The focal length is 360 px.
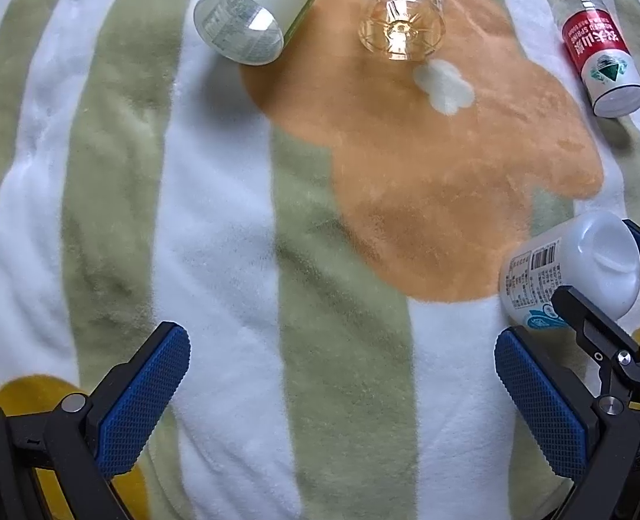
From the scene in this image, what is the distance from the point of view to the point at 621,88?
200mm

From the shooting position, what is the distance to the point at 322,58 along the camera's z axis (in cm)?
22.0

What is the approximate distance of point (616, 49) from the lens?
20.0cm

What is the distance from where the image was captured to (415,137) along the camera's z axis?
219 millimetres

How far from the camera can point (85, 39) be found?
0.200 meters

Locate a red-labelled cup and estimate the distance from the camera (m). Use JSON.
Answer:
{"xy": [604, 54], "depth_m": 0.205}

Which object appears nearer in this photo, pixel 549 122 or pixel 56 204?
pixel 56 204

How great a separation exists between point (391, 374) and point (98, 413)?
156 mm

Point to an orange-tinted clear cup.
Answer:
(403,10)

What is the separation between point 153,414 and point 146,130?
177 millimetres

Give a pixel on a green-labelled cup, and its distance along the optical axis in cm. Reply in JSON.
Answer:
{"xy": [264, 7], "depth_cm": 16.3}

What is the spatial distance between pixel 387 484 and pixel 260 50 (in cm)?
26.8

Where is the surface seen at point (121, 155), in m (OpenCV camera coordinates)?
(-0.124, -0.062, 0.196)

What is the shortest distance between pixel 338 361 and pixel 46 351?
0.586 ft

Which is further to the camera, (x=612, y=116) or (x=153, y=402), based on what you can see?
(x=612, y=116)

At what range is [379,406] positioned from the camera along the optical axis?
0.623 ft

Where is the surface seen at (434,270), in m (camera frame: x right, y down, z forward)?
(0.066, 0.007, 0.206)

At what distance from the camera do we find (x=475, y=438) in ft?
0.627

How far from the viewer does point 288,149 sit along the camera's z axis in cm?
20.8
